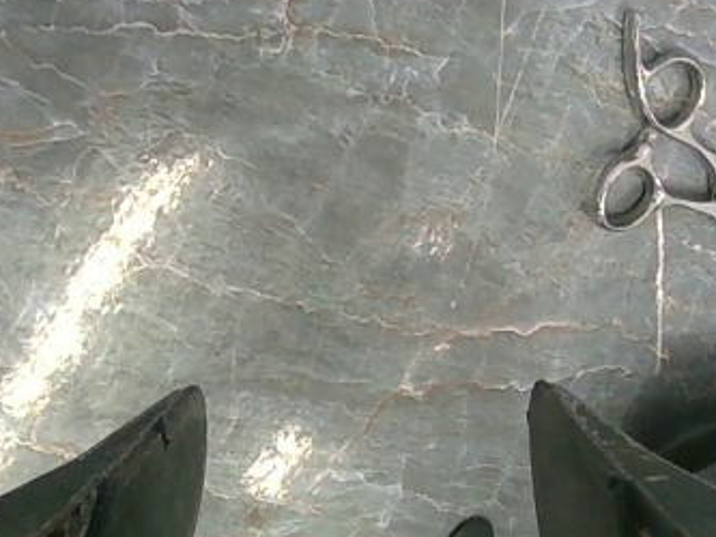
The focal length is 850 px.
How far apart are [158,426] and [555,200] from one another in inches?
6.50

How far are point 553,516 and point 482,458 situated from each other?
0.163 meters

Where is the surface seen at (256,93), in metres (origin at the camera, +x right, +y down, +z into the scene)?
(-0.023, -0.041, 0.199)

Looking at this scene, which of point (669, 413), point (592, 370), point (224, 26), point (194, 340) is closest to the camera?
point (224, 26)

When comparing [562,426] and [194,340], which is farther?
[194,340]

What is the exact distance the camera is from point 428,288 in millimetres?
245

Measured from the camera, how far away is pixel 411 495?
0.914 feet

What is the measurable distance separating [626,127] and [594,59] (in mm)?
27

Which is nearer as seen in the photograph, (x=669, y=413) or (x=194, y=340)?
(x=194, y=340)

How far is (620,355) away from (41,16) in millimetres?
216

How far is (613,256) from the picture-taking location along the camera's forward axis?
27.4 centimetres

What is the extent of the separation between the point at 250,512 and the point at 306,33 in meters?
0.140

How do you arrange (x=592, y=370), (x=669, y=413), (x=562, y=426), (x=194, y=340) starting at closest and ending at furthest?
(x=562, y=426)
(x=194, y=340)
(x=592, y=370)
(x=669, y=413)

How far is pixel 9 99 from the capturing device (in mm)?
176

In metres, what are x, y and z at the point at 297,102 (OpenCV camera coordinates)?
(-0.014, -0.040, 0.204)

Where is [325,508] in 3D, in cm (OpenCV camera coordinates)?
(-1.0, 7.6, 26.4)

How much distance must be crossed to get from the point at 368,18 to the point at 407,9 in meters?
0.010

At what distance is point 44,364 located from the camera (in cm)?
20.3

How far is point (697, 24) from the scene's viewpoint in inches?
9.79

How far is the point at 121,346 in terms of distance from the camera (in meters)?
0.210

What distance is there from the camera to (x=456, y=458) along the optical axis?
0.280 metres

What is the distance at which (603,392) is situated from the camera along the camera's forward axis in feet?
0.984

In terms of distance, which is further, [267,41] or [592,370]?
[592,370]
